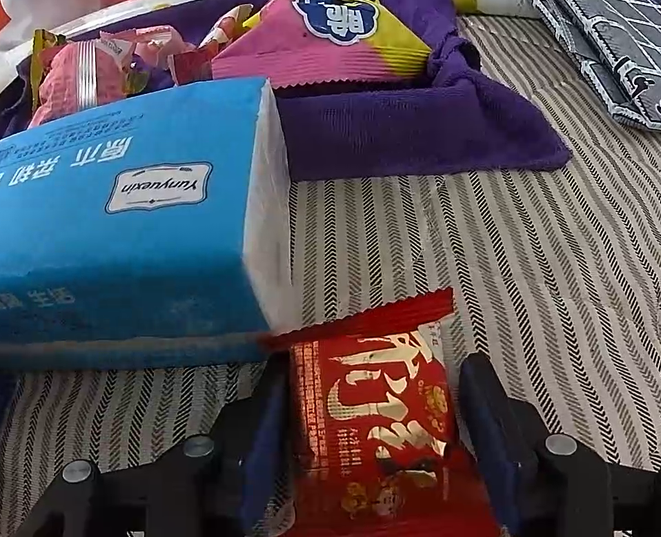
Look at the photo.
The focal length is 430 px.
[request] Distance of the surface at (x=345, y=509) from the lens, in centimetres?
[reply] Somewhere near 9 cm.
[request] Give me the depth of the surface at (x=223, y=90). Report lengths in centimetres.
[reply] It's about 13 cm away.
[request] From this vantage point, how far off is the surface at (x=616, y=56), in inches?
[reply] Roughly 7 in.
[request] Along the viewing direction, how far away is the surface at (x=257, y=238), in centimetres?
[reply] The depth is 10 cm.
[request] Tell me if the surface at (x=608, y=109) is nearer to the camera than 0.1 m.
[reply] nope
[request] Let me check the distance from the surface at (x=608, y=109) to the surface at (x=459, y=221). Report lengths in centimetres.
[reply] Looks like 15 cm.
